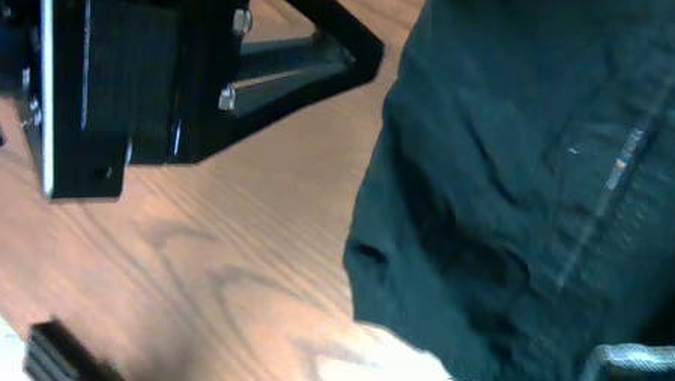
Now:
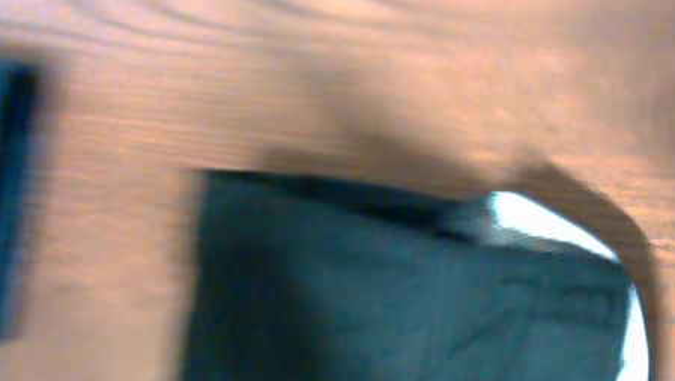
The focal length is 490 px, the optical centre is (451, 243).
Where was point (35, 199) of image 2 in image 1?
out of view
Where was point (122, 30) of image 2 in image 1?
out of view
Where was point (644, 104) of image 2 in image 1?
out of view
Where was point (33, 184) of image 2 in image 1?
out of view
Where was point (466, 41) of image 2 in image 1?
out of view
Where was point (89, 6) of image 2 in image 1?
out of view
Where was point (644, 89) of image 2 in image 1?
out of view
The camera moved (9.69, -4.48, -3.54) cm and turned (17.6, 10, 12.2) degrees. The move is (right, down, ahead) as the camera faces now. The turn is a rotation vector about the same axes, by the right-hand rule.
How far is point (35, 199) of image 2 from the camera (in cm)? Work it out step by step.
In image 1: out of view, so can't triangulate
Estimated depth ≈ 42.4 cm
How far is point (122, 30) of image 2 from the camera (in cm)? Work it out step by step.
In image 1: out of view, so can't triangulate
Estimated depth ≈ 41.9 cm
